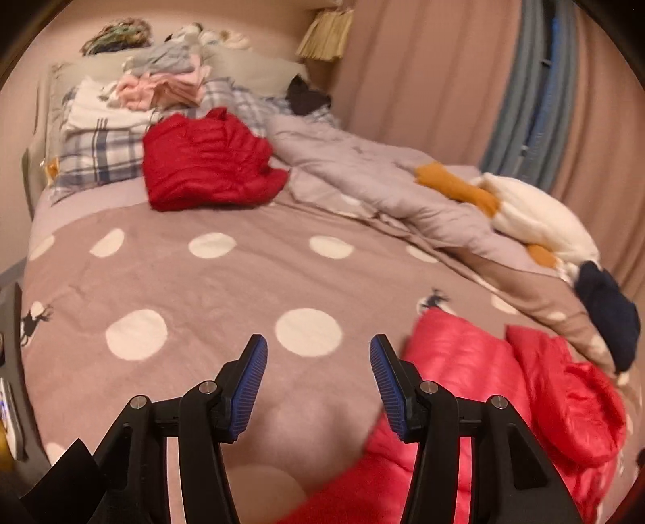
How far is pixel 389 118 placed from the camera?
39.64 inches

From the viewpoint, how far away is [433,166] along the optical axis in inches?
24.06

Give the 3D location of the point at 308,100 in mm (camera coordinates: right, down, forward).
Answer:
(-57, -745, 858)

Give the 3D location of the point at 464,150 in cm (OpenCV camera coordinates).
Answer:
(63.1, -56.0, 86.4)

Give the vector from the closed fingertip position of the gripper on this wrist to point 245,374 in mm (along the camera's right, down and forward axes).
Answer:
(-27, 0, -50)

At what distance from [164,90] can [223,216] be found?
16.57 inches

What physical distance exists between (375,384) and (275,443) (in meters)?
0.10

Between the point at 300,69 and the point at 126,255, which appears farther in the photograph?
the point at 300,69

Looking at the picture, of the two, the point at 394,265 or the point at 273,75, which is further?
the point at 273,75

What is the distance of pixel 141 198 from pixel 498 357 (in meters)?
0.55

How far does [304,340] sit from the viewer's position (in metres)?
0.22

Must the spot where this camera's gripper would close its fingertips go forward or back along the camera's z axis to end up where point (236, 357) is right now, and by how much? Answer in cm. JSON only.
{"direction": "forward", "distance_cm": 5.5}

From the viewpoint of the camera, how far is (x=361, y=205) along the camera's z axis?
49.7 cm

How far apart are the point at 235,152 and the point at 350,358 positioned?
1.344 feet

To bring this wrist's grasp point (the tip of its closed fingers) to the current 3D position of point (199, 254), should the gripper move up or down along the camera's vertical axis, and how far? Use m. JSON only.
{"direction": "up", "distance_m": 0.062}

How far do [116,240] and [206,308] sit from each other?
0.19m

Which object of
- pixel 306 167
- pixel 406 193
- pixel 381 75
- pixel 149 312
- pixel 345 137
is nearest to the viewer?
pixel 149 312

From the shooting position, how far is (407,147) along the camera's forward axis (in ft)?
3.14

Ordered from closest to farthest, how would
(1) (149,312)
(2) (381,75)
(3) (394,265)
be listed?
(1) (149,312)
(3) (394,265)
(2) (381,75)

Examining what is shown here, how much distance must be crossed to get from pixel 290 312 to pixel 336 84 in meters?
1.36

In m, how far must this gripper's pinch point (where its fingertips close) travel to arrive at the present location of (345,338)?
0.10

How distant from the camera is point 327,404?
172mm

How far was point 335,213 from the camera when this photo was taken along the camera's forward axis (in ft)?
1.44

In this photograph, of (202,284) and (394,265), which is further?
(394,265)

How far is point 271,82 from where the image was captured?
792 mm

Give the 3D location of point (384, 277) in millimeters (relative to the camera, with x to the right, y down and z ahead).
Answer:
(82, 0, 320)

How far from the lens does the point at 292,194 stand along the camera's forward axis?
463mm
